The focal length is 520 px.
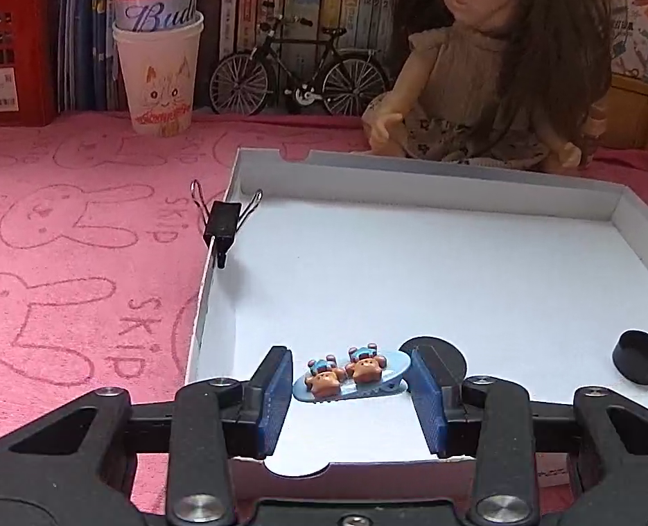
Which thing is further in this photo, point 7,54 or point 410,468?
point 7,54

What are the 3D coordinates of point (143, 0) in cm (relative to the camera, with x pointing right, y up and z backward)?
(-14.0, 19.6, -34.0)

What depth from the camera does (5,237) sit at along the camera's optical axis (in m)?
0.287

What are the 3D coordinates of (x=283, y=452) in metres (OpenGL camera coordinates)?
(-0.017, -0.075, -0.196)

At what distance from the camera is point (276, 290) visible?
27.3 cm

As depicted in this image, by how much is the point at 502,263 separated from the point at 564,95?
0.525 ft

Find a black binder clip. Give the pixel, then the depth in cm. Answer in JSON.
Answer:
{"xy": [224, 220], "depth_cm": 26.0}

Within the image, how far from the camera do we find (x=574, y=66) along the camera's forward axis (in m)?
0.347

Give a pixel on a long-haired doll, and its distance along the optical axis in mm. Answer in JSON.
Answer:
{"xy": [487, 47], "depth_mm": 372}

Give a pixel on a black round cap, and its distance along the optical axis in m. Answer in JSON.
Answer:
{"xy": [641, 357], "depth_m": 0.241}

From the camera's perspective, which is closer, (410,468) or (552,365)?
(410,468)

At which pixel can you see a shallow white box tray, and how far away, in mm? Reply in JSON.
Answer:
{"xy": [428, 177], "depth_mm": 351}

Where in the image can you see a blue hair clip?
[352,383]

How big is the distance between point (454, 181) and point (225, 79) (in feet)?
0.813

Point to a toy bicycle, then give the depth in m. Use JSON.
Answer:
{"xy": [304, 95], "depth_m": 0.468}

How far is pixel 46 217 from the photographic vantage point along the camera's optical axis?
309mm

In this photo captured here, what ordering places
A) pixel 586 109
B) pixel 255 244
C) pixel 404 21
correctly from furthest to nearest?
pixel 404 21, pixel 586 109, pixel 255 244

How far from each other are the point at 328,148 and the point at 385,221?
123 mm

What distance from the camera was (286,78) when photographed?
46.7 cm

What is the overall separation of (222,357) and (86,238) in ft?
0.449

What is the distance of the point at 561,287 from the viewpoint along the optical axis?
30.2 cm

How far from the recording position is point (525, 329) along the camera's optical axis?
0.882 feet

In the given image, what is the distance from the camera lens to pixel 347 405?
0.218 m
